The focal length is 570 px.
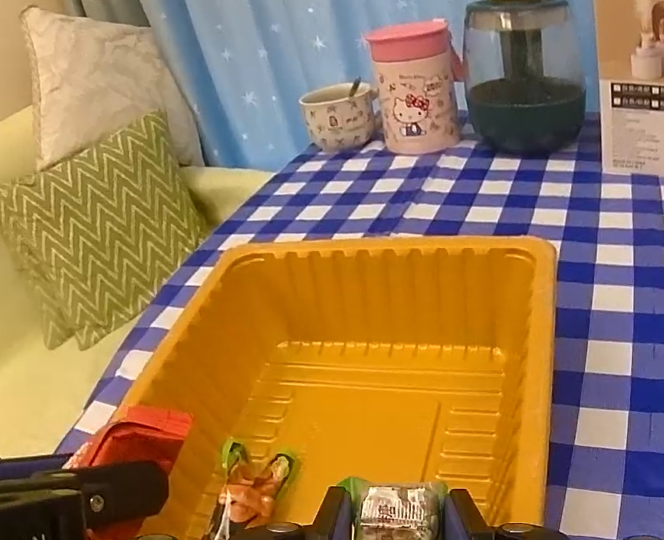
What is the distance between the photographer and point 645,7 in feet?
1.342

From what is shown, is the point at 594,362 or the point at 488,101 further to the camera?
the point at 488,101

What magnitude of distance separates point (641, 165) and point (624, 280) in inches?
7.20

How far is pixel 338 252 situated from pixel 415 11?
26.62 inches

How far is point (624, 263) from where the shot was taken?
382mm

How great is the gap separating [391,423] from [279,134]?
3.428ft

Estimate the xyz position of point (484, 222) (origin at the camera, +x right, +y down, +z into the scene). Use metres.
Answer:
(0.125, -0.041, 0.471)

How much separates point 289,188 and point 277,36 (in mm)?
644

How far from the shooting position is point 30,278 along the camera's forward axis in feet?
3.714

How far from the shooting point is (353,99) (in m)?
0.648

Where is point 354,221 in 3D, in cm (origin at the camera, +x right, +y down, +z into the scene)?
(2.0, -4.4, 52.0)

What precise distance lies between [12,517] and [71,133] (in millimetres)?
1174

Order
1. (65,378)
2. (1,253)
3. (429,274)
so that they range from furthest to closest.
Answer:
(1,253)
(65,378)
(429,274)

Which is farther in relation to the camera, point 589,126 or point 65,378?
point 65,378

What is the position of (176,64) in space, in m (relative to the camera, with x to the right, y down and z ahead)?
(-0.370, -0.491, 1.285)

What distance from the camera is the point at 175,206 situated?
47.64 inches

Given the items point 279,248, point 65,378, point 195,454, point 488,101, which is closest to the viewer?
point 195,454

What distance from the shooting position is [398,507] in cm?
12.2

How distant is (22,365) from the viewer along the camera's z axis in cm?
111.3

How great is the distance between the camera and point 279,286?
0.387 meters

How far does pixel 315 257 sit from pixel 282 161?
0.981 metres

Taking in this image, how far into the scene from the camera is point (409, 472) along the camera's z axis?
286mm

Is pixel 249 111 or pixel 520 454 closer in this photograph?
pixel 520 454
